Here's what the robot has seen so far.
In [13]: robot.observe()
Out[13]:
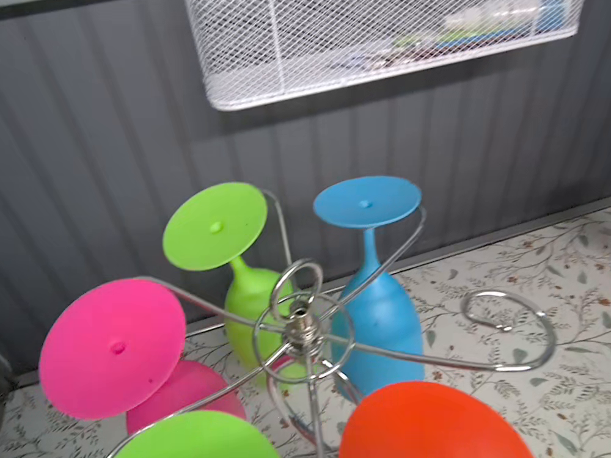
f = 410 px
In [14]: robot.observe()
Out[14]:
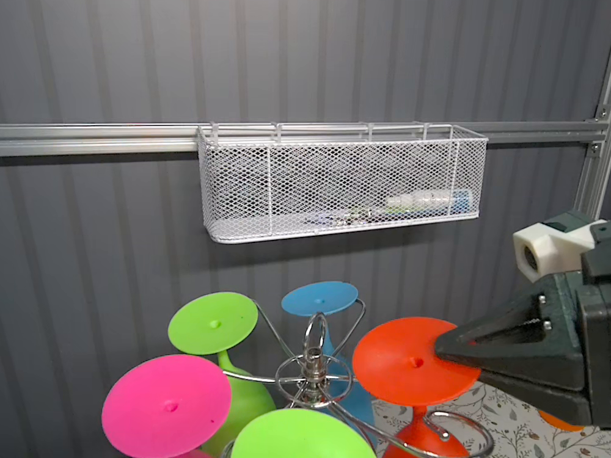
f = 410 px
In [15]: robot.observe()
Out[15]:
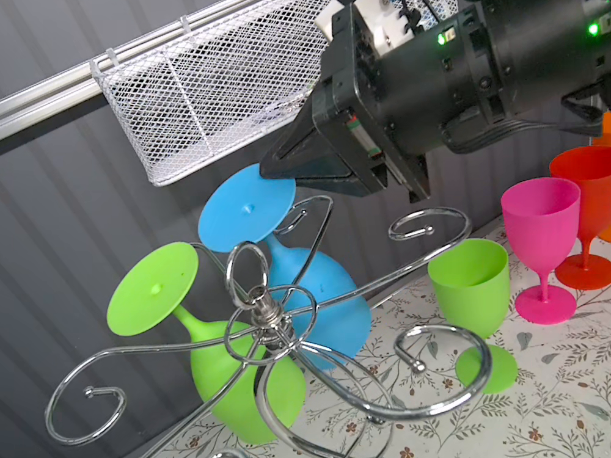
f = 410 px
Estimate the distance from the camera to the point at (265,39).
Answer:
471 mm
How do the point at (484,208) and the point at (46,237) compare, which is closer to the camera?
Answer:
The point at (46,237)
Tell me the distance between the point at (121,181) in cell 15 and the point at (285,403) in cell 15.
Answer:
341 mm
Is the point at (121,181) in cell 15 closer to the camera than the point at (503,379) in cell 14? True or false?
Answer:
False
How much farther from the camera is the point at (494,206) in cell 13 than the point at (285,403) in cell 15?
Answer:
396 mm
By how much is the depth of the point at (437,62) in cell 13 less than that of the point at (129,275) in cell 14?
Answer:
156 mm
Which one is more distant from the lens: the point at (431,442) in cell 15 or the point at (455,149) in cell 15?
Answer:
The point at (431,442) in cell 15
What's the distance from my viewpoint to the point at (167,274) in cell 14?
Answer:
598 mm
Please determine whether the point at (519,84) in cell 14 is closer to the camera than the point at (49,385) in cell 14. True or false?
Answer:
False
